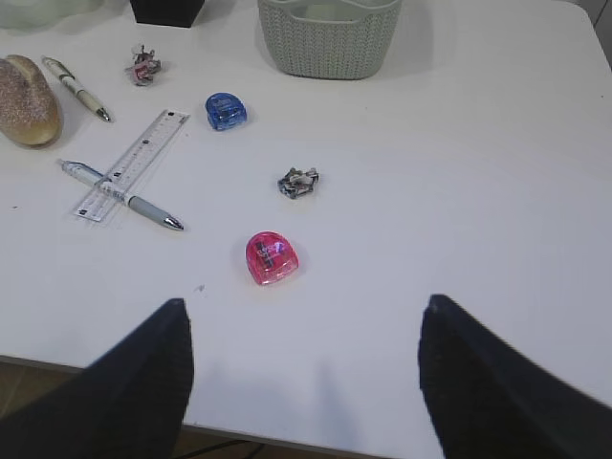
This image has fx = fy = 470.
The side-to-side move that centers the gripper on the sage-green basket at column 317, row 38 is 1 in right.
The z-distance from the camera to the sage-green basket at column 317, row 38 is 19 in.
